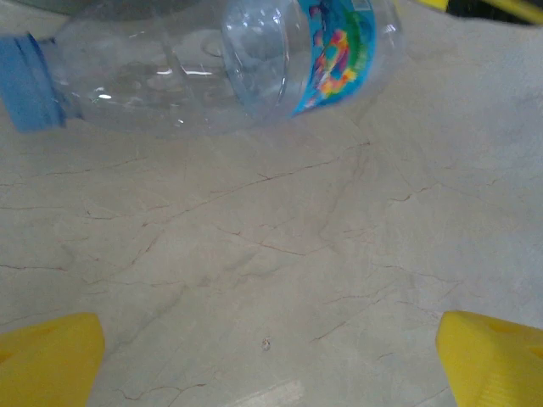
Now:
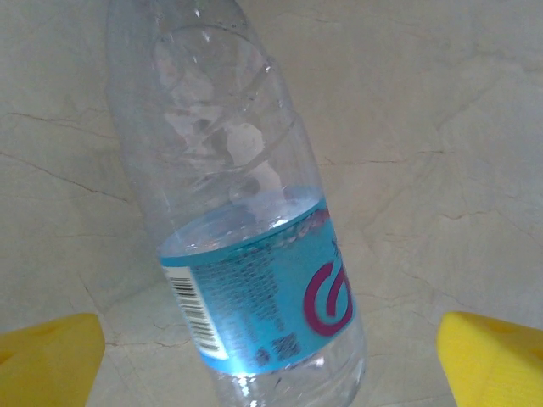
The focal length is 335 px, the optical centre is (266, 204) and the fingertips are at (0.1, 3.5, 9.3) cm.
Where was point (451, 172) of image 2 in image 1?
[384, 159]
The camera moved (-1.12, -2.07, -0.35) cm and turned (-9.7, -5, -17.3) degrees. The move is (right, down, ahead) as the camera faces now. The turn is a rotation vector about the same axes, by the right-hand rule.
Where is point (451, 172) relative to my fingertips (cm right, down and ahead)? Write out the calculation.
Same point in image 1: (384, 159)
Lens distortion: small
Corrected for the turn = (384, 159) rotated by (9.7, 5, 17.3) degrees = (439, 142)
Parallax in y = 142 - 172 = -30 px
Pixels from centre = 142 - 204 = -62 px
Depth = (focal length * move down - pixels from centre * move ahead) / parallax = (335 * (-2.07) - (-62) * (-0.35)) / (-30) = (-693.45 - 21.7) / (-30) = -715.15 / (-30) = 23.8 cm
Right of the camera ≈ 13.3 cm
Down from the camera ≈ -2.3 cm
Offset = (right, down, depth) - fingertips = (13.3, -2.3, 23.8) - (0.1, 3.5, 9.3) = (13.2, -5.8, 14.5) cm
Between the fingers? no
